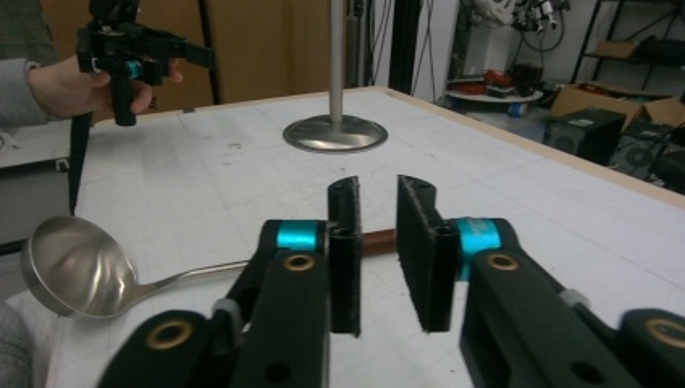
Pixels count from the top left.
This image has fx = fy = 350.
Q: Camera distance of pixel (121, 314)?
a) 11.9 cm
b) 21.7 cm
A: b
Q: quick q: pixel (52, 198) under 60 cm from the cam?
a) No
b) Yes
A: a
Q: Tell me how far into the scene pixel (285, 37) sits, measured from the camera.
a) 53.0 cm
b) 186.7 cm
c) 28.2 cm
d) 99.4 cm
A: b
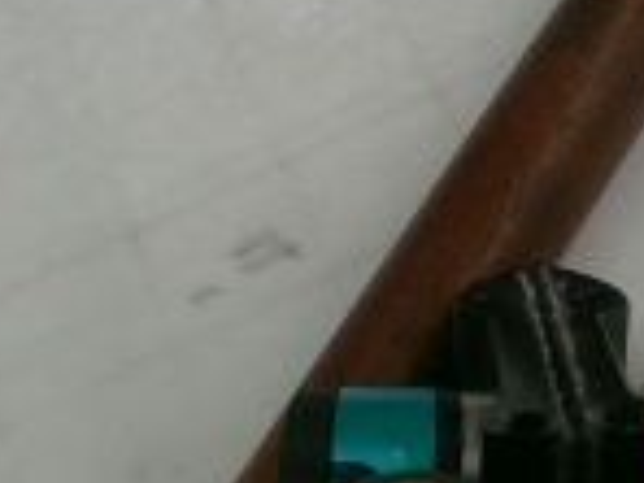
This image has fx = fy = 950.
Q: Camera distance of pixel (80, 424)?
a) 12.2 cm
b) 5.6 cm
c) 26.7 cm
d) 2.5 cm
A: a
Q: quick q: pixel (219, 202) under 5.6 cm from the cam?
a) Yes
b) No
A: b
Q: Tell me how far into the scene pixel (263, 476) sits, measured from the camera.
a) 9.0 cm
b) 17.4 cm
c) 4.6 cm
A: a
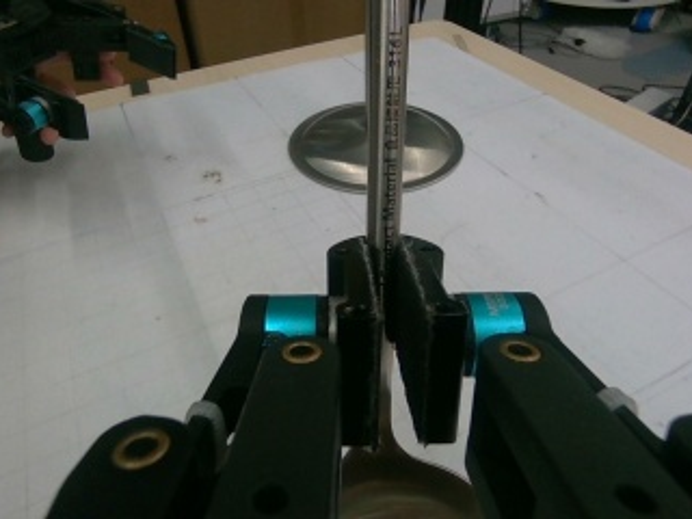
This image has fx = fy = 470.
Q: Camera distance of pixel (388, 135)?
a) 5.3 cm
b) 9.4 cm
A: b
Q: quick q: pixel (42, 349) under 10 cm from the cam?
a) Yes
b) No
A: b
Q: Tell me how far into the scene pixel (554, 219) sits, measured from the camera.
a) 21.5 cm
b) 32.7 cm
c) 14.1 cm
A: b
